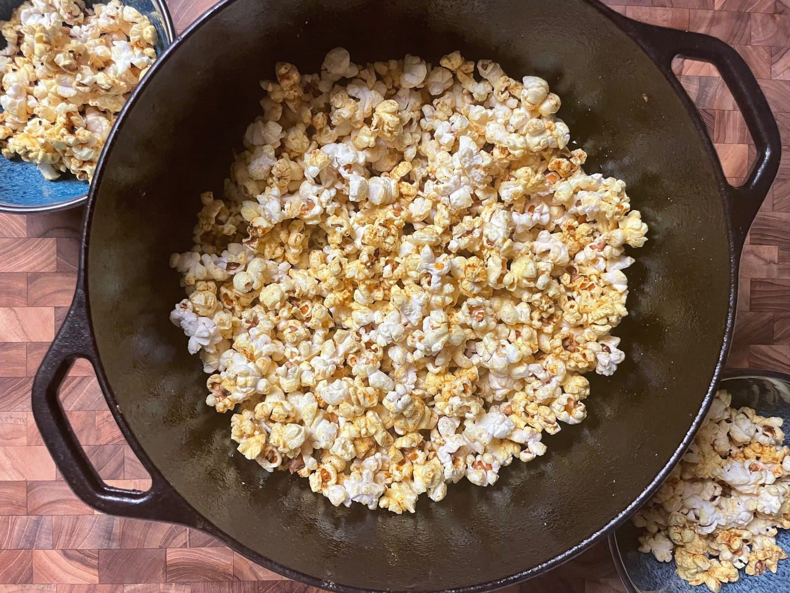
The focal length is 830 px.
What is the direct line distance between the seasoned popcorn at (404, 277) and pixel (669, 373)? No need to be exact.

A straight line from the seasoned popcorn at (404, 277) to pixel (669, 373) would be 152 millimetres long.

Looking at this photo, what's the depth of the pan handle at (70, 444)? No need to be exact.

By my estimate, the pan handle at (70, 444) is 393 millimetres from the camera.

Check: the seasoned popcorn at (404, 277) nearer than 300 millimetres to camera? Yes or no?

No.

Distance from the pan handle at (70, 444) to pixel (443, 69)? No need to be exact.

In the real scene, pixel (443, 69) and the pan handle at (70, 444) are separated by 276 millimetres, point to point.

